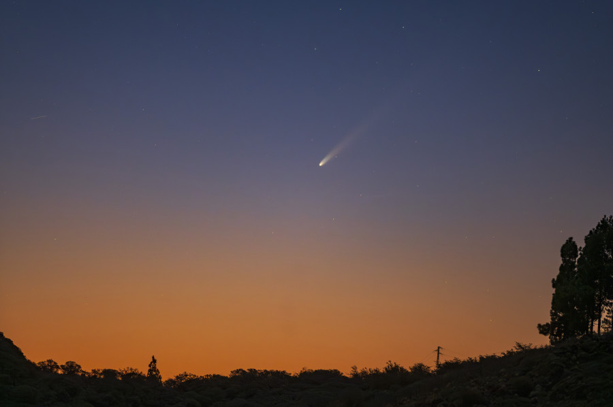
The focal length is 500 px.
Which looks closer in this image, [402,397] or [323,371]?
[402,397]

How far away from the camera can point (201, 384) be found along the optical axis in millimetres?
39656

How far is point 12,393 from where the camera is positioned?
85.0 feet

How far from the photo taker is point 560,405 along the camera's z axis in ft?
55.5

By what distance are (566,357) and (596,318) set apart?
825 inches

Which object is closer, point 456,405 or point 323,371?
point 456,405

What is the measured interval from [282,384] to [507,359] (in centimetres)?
1900

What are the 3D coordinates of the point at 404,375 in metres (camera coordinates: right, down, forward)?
(7.23, 12.72, 36.97)

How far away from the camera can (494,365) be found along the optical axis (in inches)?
1128

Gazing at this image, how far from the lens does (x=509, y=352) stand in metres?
32.2

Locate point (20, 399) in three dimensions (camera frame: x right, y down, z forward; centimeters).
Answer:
(-1468, 1006, 2567)

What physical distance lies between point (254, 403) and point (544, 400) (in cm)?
2051

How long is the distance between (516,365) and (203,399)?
20334mm

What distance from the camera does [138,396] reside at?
32.5m

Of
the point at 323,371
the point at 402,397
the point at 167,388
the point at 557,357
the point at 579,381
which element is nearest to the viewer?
the point at 579,381

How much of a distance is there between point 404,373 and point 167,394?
1715 centimetres

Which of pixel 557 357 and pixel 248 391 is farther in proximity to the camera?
pixel 248 391

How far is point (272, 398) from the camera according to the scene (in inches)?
1380

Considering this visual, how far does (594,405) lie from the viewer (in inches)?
611

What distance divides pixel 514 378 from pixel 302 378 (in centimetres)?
2627

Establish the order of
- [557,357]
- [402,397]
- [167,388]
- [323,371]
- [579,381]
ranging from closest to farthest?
1. [579,381]
2. [557,357]
3. [402,397]
4. [167,388]
5. [323,371]

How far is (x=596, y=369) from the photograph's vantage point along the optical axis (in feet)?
61.8

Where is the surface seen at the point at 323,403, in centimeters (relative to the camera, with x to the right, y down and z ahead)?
(115, 1324, 3309)
